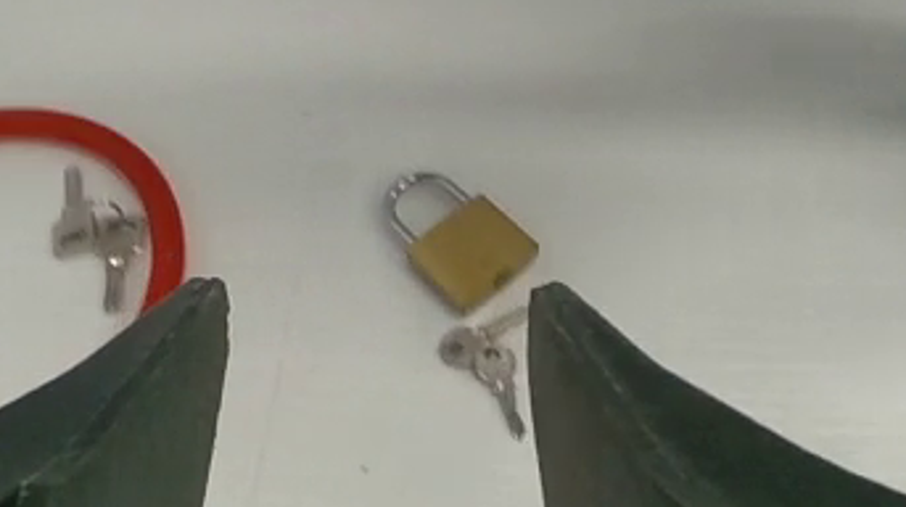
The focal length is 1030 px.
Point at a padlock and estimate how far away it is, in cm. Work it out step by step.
Position in the image: (476, 249)
Opposite edges: (416, 270), (486, 199)
Apparent span = √((486 − 416)² + (270 − 199)²) = 100 px
True span ≈ 3.7 cm
Depth = focal length × true span ÷ apparent span = 1030 × 3.7 ÷ 100 = 38.1 cm
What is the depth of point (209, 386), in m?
0.14
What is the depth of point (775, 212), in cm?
37.3
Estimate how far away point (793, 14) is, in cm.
42.6
